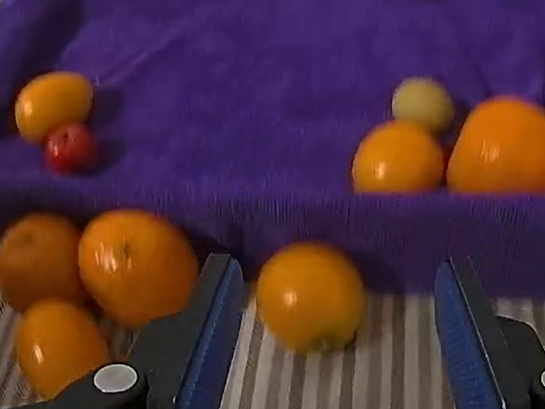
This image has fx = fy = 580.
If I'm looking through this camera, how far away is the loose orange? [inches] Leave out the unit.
6.5

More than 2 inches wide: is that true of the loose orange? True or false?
False

